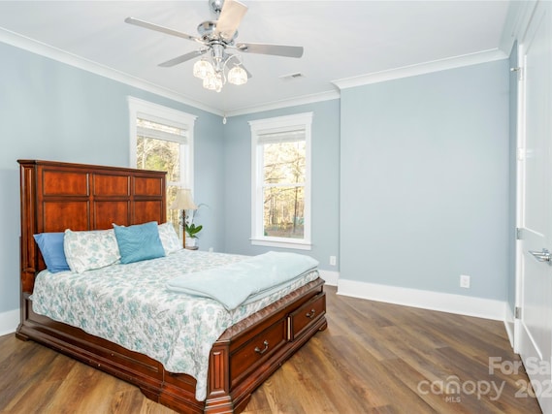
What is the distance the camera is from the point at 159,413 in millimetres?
1773

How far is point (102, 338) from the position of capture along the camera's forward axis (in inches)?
85.8

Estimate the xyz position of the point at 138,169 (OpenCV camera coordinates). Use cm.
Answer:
(-162, -45, 369)

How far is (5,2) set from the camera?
234 cm

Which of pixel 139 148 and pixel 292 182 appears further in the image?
pixel 292 182

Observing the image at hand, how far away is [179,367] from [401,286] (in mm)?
2719

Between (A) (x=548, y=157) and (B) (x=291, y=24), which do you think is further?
(B) (x=291, y=24)

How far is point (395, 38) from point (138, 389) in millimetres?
3442

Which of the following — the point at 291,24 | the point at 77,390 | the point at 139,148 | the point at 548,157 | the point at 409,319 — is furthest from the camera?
the point at 139,148

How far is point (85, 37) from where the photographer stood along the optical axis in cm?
283

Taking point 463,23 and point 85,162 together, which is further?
point 85,162

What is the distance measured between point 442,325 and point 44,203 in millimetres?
3828

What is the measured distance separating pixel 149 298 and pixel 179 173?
297 centimetres

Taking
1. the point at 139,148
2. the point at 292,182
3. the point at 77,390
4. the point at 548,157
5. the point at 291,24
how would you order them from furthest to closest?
the point at 292,182 → the point at 139,148 → the point at 291,24 → the point at 77,390 → the point at 548,157

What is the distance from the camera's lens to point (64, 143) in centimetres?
321

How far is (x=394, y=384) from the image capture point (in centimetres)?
204

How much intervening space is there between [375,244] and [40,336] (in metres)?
3.41

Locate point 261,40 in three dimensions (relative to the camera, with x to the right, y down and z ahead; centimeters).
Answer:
(-13, -151, 282)

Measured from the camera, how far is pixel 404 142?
11.8 feet

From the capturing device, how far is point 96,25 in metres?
2.64

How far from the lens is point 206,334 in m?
1.70

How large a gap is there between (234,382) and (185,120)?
372 centimetres

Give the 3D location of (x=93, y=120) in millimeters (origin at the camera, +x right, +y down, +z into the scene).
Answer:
(-2003, -949, 3450)
